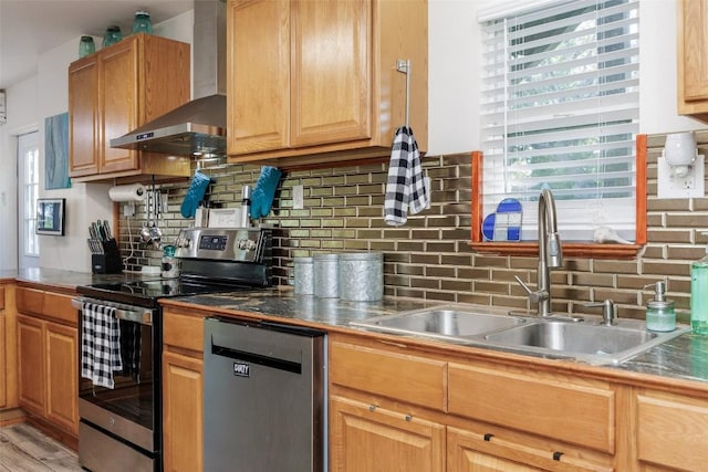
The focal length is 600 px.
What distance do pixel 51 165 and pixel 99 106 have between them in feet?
3.56

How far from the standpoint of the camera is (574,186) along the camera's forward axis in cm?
209

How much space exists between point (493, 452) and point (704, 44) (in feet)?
3.71

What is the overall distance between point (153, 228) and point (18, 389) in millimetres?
1312

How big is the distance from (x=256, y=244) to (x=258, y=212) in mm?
223

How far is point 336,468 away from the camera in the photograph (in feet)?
6.09

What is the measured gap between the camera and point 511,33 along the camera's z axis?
2246mm

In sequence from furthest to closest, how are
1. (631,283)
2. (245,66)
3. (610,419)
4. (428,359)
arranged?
1. (245,66)
2. (631,283)
3. (428,359)
4. (610,419)

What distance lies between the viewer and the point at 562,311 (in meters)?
2.05

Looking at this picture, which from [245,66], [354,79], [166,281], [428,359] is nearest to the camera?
[428,359]

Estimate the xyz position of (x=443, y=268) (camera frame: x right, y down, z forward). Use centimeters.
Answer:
(35, 13, 238)

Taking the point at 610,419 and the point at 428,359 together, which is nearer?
the point at 610,419

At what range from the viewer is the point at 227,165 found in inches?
132

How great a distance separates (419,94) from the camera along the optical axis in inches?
94.0

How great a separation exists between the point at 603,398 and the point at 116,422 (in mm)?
2203

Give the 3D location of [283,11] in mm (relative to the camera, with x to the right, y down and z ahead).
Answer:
(-294, -940, 2508)

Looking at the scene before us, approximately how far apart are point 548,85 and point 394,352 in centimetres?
115

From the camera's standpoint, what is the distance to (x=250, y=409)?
2092 mm

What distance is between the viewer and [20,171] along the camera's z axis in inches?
230

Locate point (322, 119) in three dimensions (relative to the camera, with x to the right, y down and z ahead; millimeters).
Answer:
(-124, -458, 2365)

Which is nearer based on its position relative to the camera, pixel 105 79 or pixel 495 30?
pixel 495 30

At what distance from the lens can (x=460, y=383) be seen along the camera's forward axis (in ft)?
5.03

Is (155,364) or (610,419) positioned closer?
(610,419)
